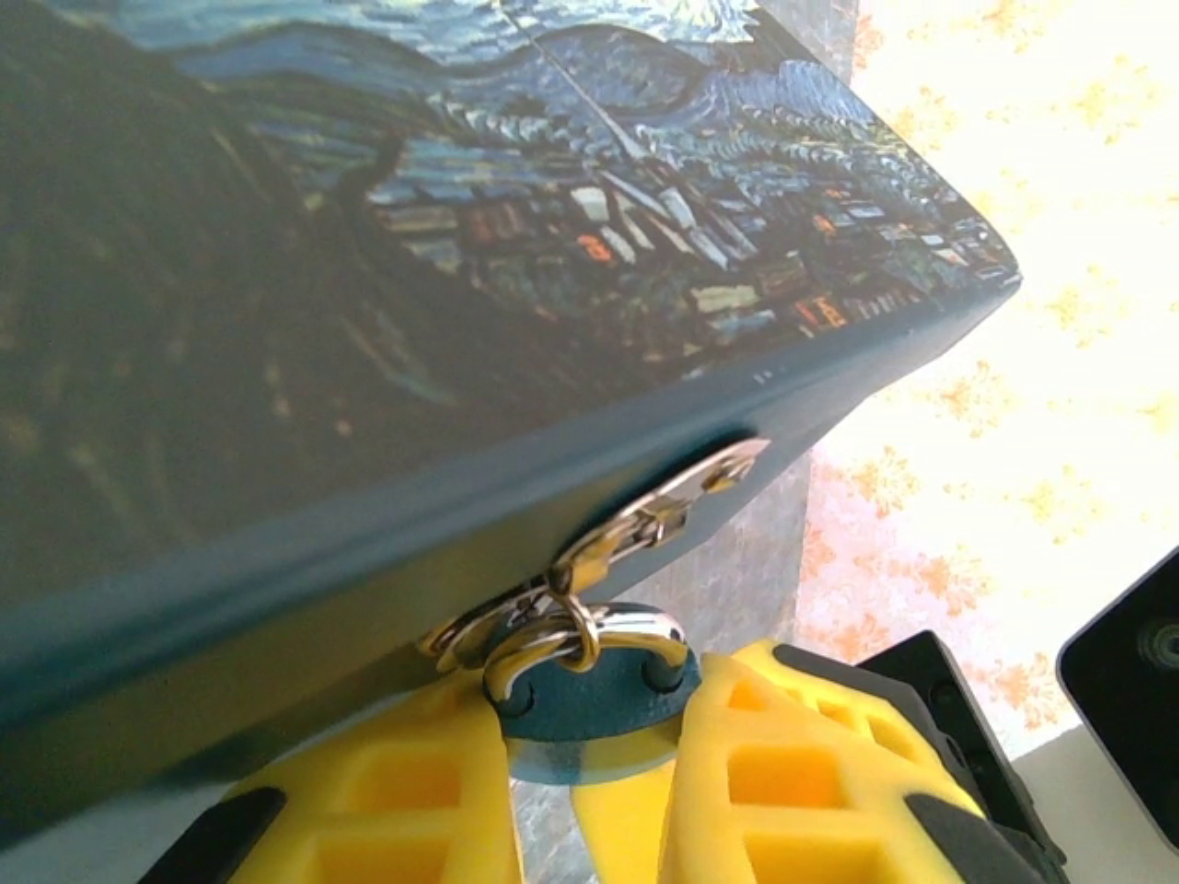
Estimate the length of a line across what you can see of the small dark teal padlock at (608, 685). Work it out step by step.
Physical span ≈ 2.4 cm
Endpoints: (501, 720), (694, 658)
Span in pixels = √((694 − 501)² + (720 − 658)²) = 203 px
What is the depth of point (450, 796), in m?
0.07
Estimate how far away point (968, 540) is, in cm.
55.0
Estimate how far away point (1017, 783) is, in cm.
14.1
